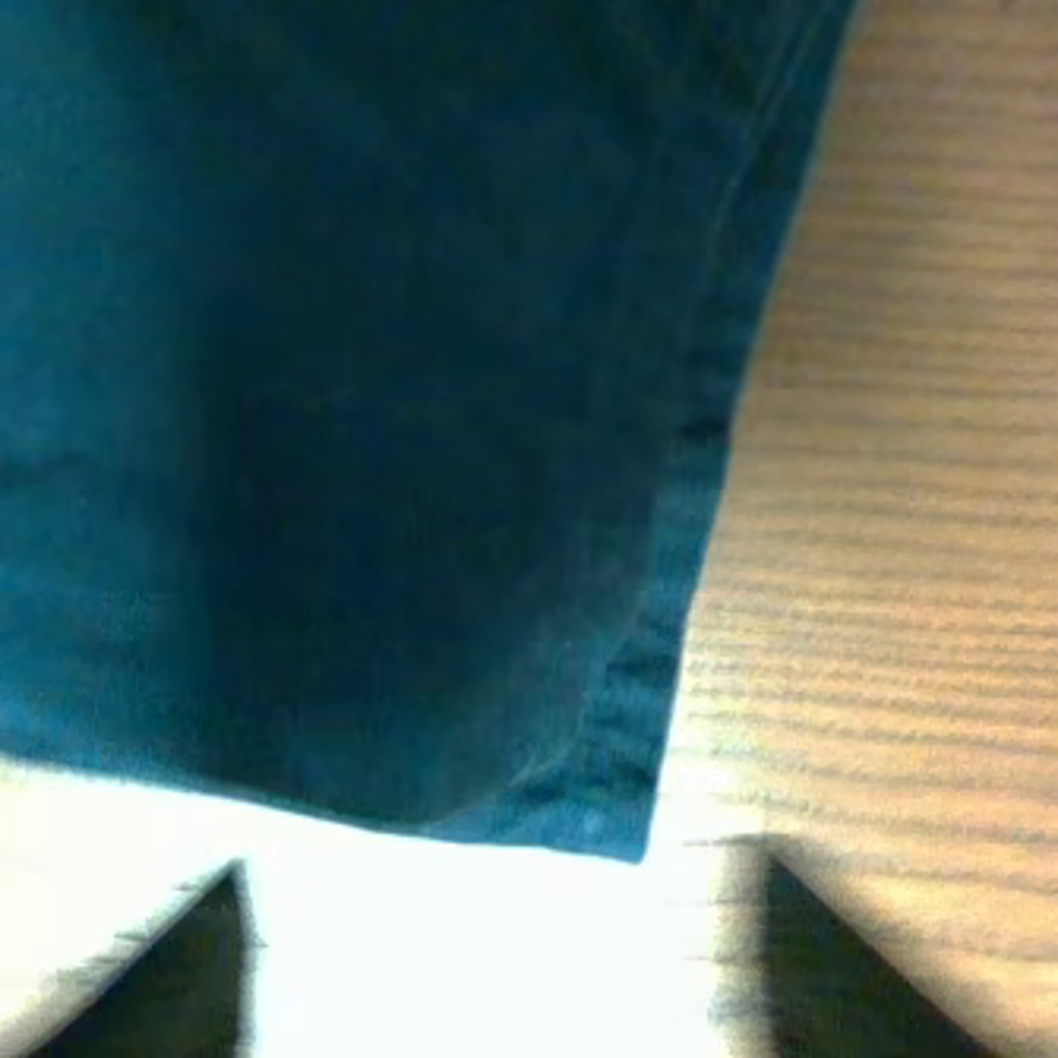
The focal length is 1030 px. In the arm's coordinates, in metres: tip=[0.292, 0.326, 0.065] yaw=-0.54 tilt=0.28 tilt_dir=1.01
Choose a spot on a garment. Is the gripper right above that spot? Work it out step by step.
Garment: at (121, 336)
Spot straight below the gripper: (494, 714)
Offset right in the image ≈ -0.055 m
Offset up in the image ≈ 0.057 m
Image right, in the arm's axes = (cos(yaw), sin(yaw)) = (cos(-0.54), sin(-0.54)) = (0.858, -0.514)
Image up, in the arm's axes = (-sin(yaw), cos(yaw)) = (0.514, 0.858)
Move = offset right * image right + offset up * image up = -0.055 * (0.858, -0.514) + 0.057 * (0.514, 0.858) = (-0.018, 0.077) m
Target = tip + move = (0.292, 0.326) + (-0.018, 0.077) = (0.274, 0.403) m
Distance to move = sqrt((-0.018)^2 + 0.077^2) = 0.079 m
Lined up (within 0.02 m)? 0.079 >= 0.02, so no
